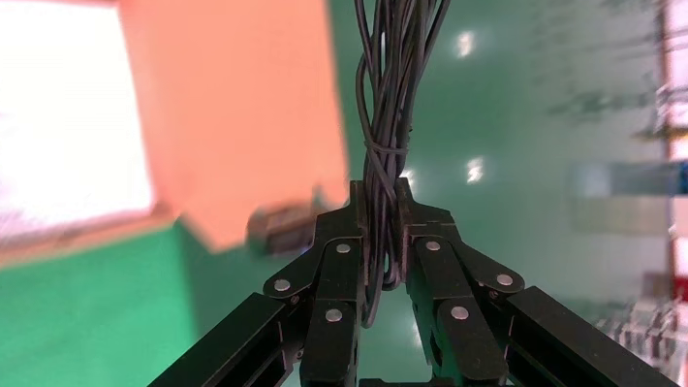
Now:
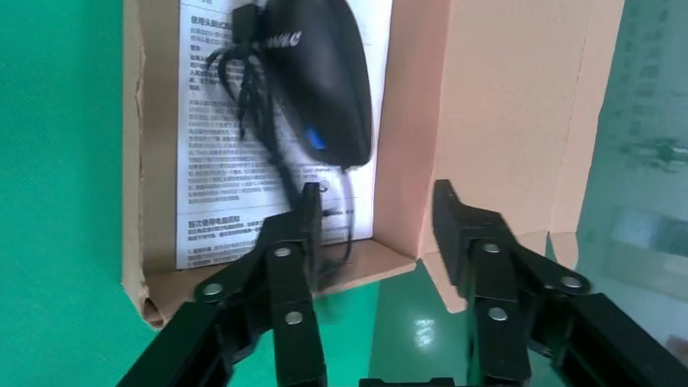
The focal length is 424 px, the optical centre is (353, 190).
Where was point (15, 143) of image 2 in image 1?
out of view
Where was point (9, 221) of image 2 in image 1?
out of view
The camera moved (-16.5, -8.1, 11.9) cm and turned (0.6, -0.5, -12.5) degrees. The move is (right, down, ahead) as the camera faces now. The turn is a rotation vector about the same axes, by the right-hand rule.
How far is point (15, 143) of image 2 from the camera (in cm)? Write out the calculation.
Same point in image 1: out of view, so can't triangulate
Estimated depth ≈ 18.7 cm
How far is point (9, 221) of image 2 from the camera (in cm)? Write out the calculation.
Same point in image 1: out of view, so can't triangulate
Estimated depth ≈ 19.0 cm
